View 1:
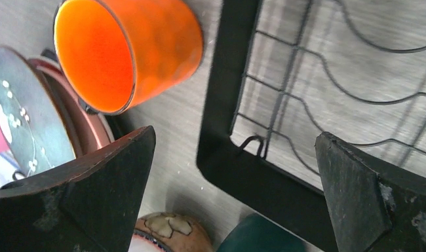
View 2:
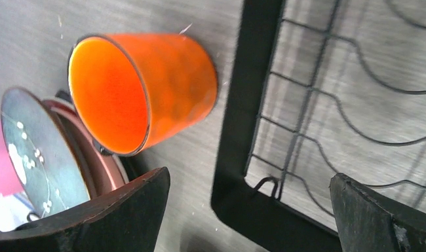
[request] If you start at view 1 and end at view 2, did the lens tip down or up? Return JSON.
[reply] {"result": "up"}
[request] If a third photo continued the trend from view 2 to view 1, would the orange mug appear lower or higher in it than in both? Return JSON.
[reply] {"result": "higher"}
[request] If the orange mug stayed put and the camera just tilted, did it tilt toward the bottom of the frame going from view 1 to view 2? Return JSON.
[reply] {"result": "no"}
